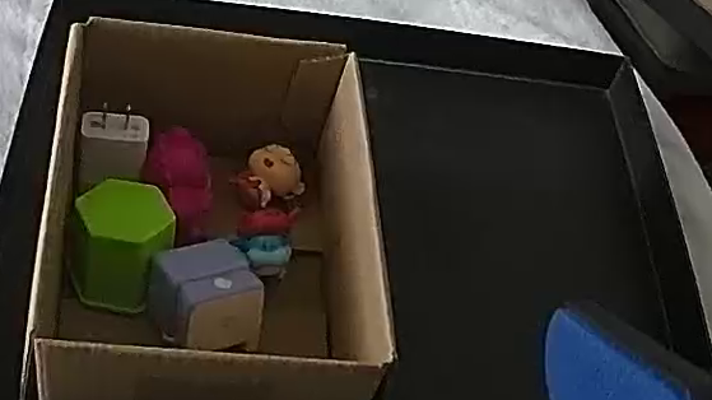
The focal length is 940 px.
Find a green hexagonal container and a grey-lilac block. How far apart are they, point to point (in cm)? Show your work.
Green hexagonal container: pixel (121, 246), depth ≈ 45.4 cm
Grey-lilac block: pixel (206, 297), depth ≈ 43.7 cm
Gap in the image plane ≈ 4.7 cm
Depth gap = 45.4 - 43.7 = 1.7 cm
Total distance = √(gap in the image plane² + depth gap²) = √(4.7² + 1.7²) = 5.0 cm
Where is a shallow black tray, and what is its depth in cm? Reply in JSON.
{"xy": [522, 252], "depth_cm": 56.0}
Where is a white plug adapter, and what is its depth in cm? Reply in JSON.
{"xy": [115, 144], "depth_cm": 50.7}
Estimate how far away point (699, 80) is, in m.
0.776
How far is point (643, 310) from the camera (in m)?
0.539
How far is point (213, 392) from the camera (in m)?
0.393
